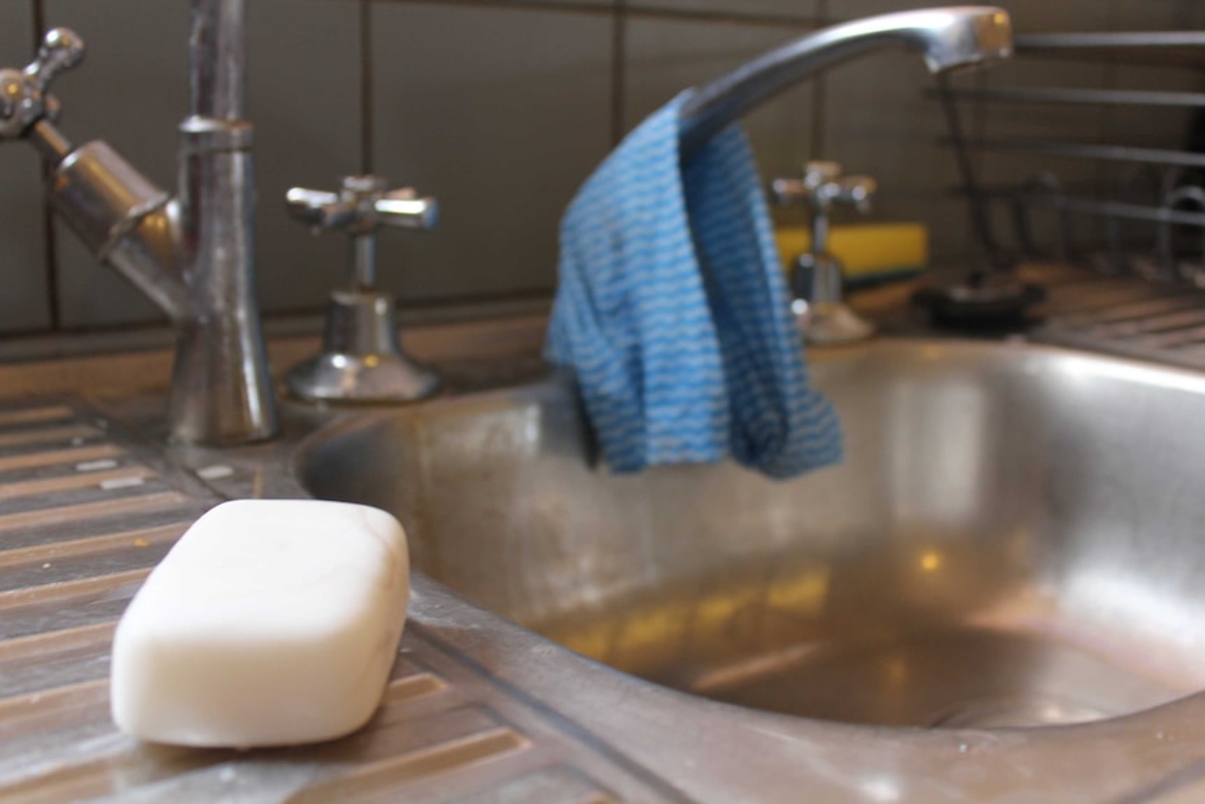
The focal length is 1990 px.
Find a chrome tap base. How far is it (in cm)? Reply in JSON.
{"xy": [361, 357], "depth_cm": 79.4}
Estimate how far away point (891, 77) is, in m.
1.072
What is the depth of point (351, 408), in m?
0.788
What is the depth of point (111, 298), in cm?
81.1
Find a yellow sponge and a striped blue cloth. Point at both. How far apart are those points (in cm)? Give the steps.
Yellow sponge: pixel (864, 246), depth ≈ 100.9 cm
Striped blue cloth: pixel (685, 312), depth ≈ 81.0 cm
Offset across the image ≈ 10.8 cm
Depth offset = 100.9 − 81.0 = 19.9 cm
Distance = √(offset across the image² + depth offset²) = √(10.8² + 19.9²) = 22.6 cm
